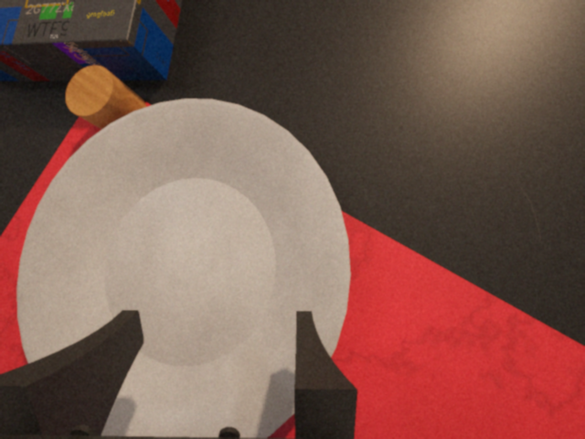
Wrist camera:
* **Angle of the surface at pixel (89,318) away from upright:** 67 deg
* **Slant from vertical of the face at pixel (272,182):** 61 deg
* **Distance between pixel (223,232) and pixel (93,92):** 10.9 centimeters
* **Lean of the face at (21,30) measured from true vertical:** 90 deg
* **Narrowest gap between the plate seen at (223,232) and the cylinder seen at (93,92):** 0.4 centimeters
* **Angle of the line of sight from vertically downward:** 16 deg
